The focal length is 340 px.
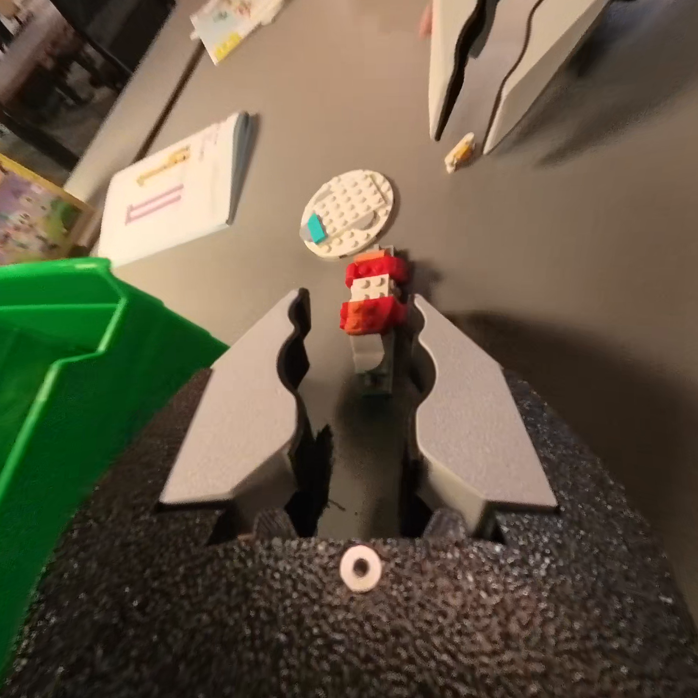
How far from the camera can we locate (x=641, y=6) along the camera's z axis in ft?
0.54

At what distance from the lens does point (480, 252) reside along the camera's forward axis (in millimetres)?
165

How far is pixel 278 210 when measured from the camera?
0.24 meters

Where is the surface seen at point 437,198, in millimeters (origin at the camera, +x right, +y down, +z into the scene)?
(51, -86, 187)

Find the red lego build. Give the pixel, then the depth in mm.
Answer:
(372,305), 155 mm

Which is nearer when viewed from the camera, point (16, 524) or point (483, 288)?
point (16, 524)

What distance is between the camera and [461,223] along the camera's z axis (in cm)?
17.4

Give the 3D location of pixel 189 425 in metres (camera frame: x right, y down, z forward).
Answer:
(-0.035, 0.016, 0.078)

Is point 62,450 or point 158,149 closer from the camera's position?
point 62,450

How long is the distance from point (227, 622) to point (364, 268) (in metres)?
0.15

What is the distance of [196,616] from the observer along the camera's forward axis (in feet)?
0.16

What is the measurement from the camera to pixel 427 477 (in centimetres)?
7.2

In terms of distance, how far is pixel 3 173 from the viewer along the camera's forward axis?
0.33m

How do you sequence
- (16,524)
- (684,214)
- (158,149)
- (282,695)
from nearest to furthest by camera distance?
(282,695) → (16,524) → (684,214) → (158,149)

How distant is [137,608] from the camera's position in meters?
0.05

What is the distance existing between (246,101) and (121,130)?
0.24 metres

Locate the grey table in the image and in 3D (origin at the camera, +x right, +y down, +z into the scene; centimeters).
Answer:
(610, 277), at (10.8, -3.0, 13.6)

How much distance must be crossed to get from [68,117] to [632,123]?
4971 millimetres

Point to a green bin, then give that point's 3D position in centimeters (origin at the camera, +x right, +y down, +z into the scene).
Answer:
[39,365], at (-22.5, 1.0, 25.7)

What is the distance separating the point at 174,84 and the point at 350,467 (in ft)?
1.67
